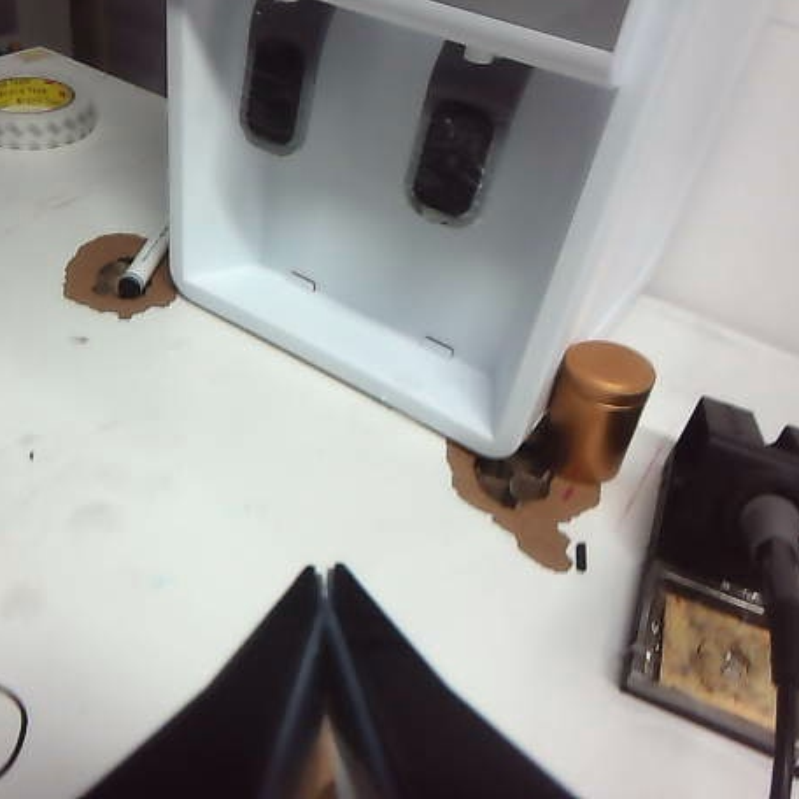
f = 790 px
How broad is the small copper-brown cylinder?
1.8 in
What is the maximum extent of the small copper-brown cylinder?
3.0 in
